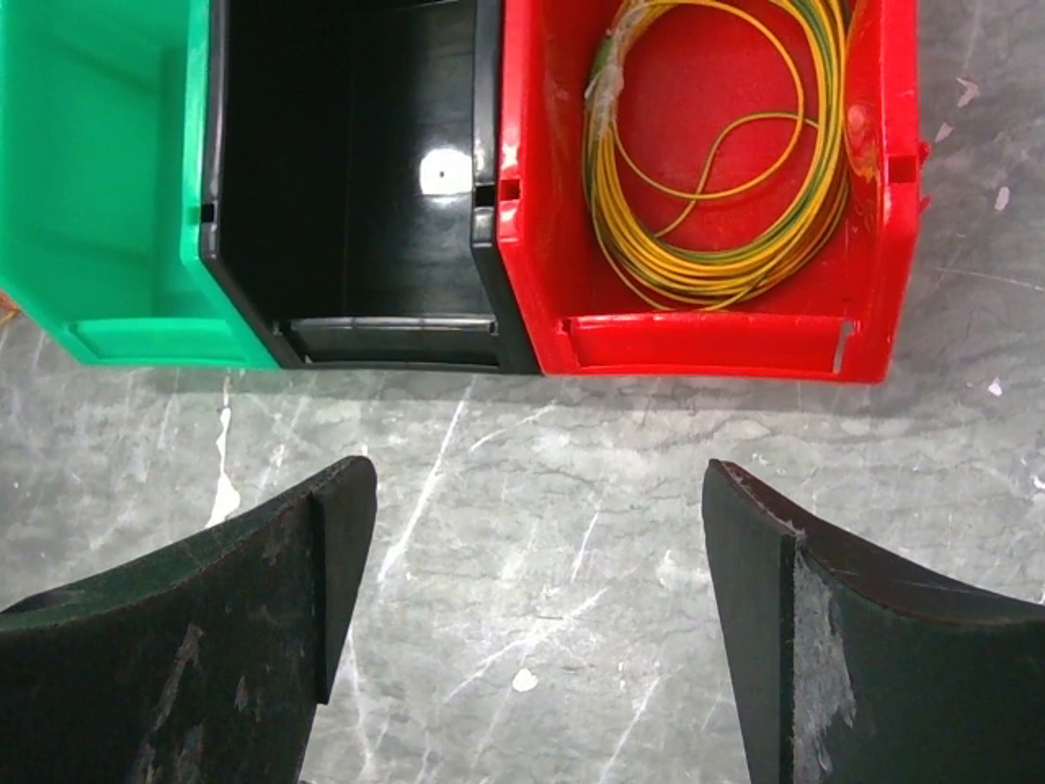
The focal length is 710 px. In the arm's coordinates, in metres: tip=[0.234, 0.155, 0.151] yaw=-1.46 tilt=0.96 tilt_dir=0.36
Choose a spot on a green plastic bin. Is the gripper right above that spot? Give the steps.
Green plastic bin: at (97, 61)
Going straight down, the gripper lands at: (667, 451)
Offset right in the picture ≈ -0.262 m
Offset up in the picture ≈ 0.182 m
Picture right, in the arm's axes = (cos(yaw), sin(yaw)) = (cos(-1.46), sin(-1.46)) = (0.111, -0.994)
Picture up, in the arm's axes = (-sin(yaw), cos(yaw)) = (0.994, 0.111)
Move = offset right * picture right + offset up * picture up = -0.262 * (0.111, -0.994) + 0.182 * (0.994, 0.111) = (0.152, 0.281) m
Goal = tip + move = (0.234, 0.155) + (0.152, 0.281) = (0.386, 0.436) m
Length of the move = sqrt(0.152^2 + 0.281^2) = 0.319 m
Lined up (within 0.02 m)? 0.319 >= 0.02, so no
